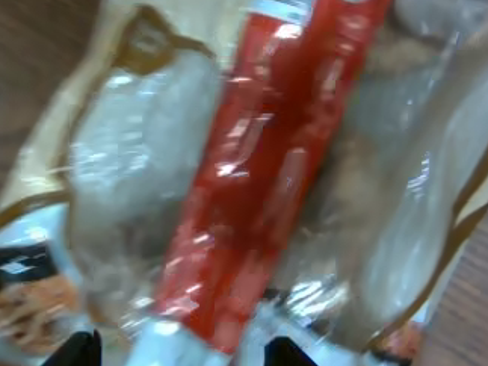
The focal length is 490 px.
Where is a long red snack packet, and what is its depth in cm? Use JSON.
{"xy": [299, 62], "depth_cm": 11.8}
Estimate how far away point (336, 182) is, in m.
0.128
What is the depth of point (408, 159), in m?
0.125
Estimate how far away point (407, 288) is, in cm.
13.1
